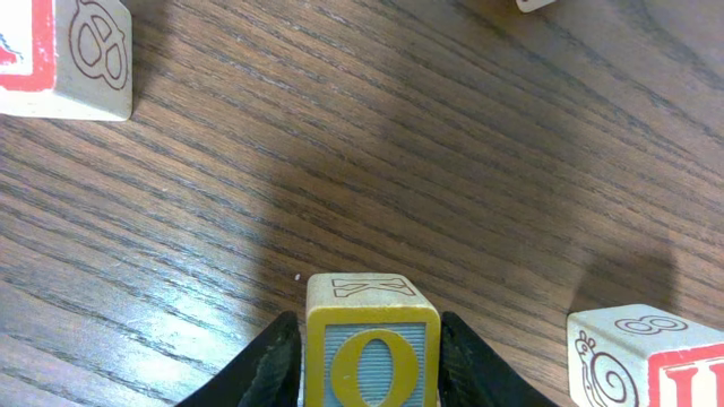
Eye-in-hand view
The red-edged cube at (62, 57) is at a depth of 71 millimeters.
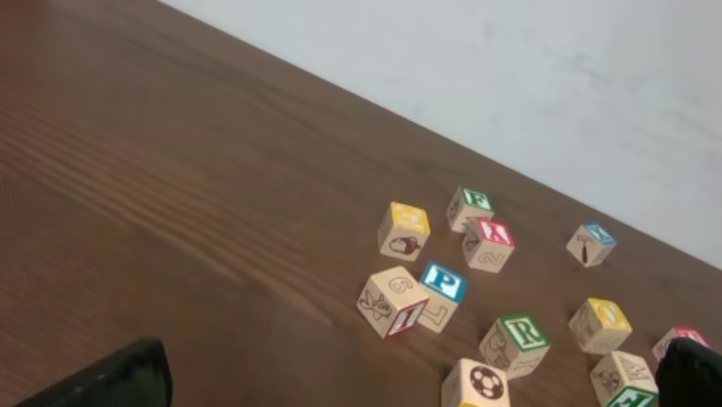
The surface at (692, 122) is at a depth of 534 millimeters.
